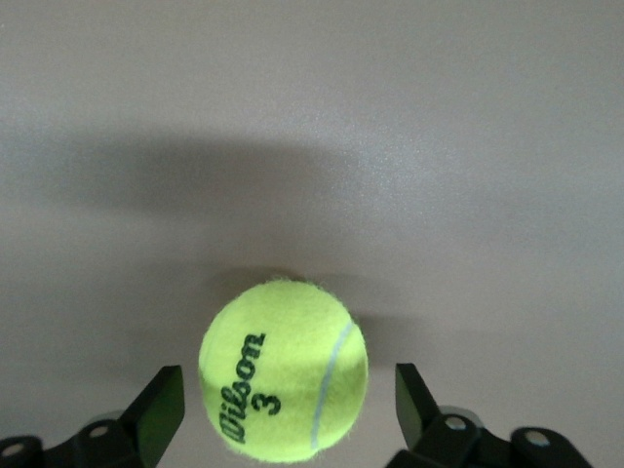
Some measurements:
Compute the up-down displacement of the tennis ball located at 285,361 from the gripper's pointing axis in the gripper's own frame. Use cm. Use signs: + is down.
-2.0
